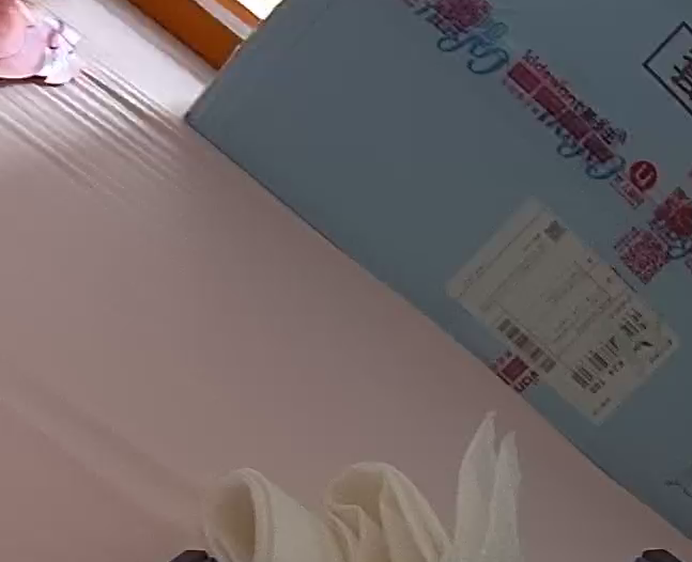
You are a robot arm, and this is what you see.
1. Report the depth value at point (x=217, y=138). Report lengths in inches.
17.7 in
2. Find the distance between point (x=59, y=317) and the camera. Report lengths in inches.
8.6 in
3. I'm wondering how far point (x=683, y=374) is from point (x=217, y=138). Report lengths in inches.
12.3 in
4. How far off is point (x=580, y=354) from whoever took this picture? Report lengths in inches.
18.2 in
